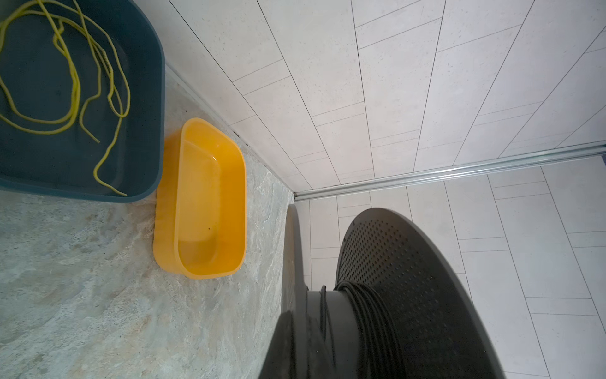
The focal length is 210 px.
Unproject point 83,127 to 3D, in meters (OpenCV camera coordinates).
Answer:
(-0.253, -0.086, 0.257)

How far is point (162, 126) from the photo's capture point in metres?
0.289

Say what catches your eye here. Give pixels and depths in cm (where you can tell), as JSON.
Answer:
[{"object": "black cable", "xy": [367, 312]}, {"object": "dark teal bin", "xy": [154, 98], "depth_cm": 29.5}, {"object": "yellow bin", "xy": [236, 183], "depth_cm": 46.0}, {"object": "loose yellow-green cord", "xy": [76, 86]}]

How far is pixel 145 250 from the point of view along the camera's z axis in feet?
1.024

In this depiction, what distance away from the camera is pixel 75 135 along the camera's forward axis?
249 millimetres

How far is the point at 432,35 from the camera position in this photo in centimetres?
36.3

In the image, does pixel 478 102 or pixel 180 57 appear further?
pixel 478 102

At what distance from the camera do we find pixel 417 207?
2.518 feet

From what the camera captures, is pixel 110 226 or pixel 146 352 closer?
pixel 110 226

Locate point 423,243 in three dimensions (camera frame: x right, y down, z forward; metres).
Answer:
(0.063, 0.019, 0.102)

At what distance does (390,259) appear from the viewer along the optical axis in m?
0.123

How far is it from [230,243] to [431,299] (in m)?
0.394

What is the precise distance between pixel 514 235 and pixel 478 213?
10.2cm

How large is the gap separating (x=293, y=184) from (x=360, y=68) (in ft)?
1.683

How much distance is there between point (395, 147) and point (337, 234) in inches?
14.65

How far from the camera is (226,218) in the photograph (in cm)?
45.0

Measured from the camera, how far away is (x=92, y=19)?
267 mm

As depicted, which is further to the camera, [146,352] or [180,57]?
[180,57]
